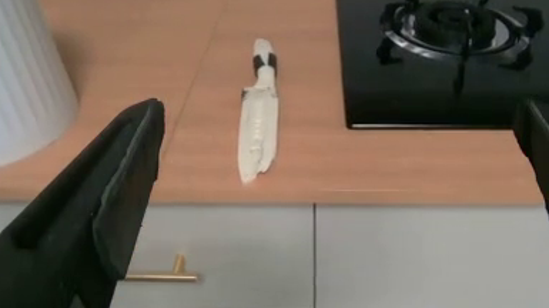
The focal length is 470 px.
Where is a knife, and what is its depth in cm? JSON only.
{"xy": [260, 94], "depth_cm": 55.1}
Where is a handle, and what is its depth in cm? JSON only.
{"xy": [177, 277], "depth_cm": 53.2}
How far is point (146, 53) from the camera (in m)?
0.662
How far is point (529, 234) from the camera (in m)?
0.495
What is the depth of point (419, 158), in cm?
48.7
